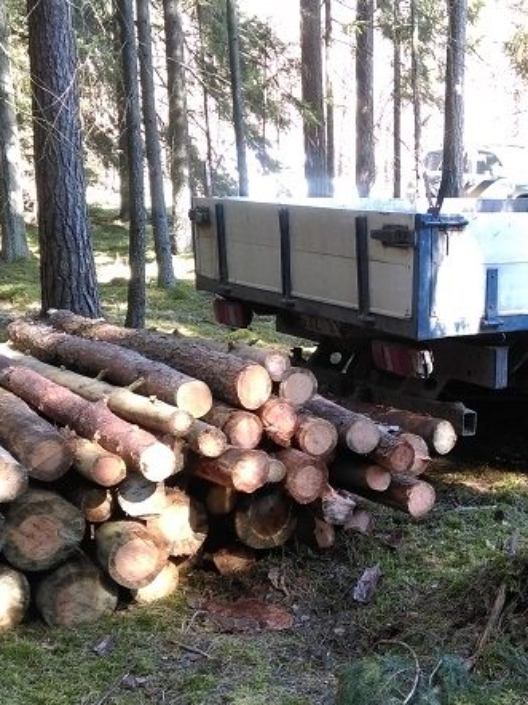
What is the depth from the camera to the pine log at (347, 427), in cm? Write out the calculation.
Edges: (305, 402), (378, 446)
Actual span across the view ≈ 42.8 cm
Span in the image = sqrt((378 - 305)^2 + (446 - 402)^2) = 85 px
Focal length ≈ 1070 px
Depth = focal length * actual span / span in the image = 1070 * 42.8 / 85 = 538.8 cm
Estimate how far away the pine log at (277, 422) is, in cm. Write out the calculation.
Edges: (277, 397), (278, 446)
Actual span across the view ≈ 24.1 cm
Span in the image = sqrt((278 - 277)^2 + (446 - 397)^2) = 49 px
Depth = focal length * actual span / span in the image = 1070 * 24.1 / 49 = 526.3 cm
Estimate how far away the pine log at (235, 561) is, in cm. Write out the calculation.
Edges: (208, 560), (256, 559)
Actual span across the view ≈ 24.6 cm
Span in the image = sqrt((256 - 208)^2 + (560 - 559)^2) = 48 px
Depth = focal length * actual span / span in the image = 1070 * 24.6 / 48 = 548.4 cm
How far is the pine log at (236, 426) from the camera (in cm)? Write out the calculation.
Edges: (202, 419), (262, 439)
Actual span across the view ≈ 30.8 cm
Span in the image = sqrt((262 - 202)^2 + (439 - 419)^2) = 63 px
Depth = focal length * actual span / span in the image = 1070 * 30.8 / 63 = 523.1 cm
